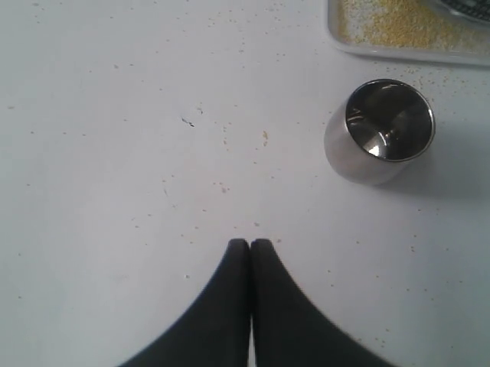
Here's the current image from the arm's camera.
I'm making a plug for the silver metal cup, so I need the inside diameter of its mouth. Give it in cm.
6.0 cm

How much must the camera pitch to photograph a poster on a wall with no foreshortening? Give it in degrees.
74 degrees

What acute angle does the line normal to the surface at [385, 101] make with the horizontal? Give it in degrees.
5 degrees

